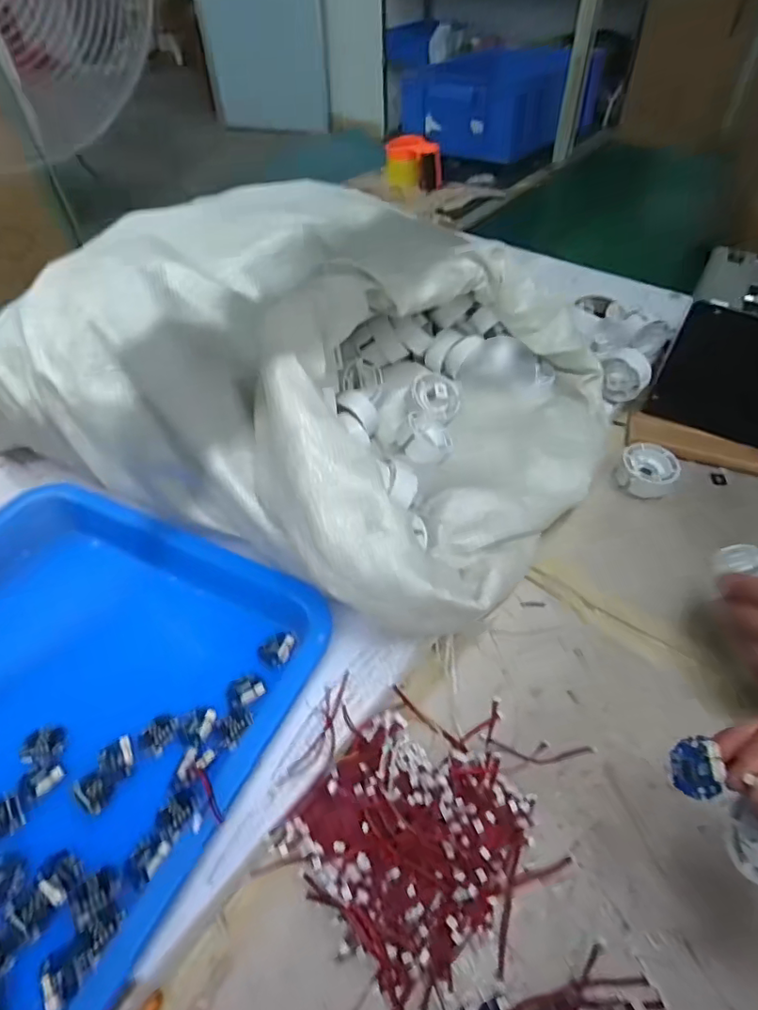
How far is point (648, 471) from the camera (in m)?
0.54
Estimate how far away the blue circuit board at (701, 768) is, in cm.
26.2
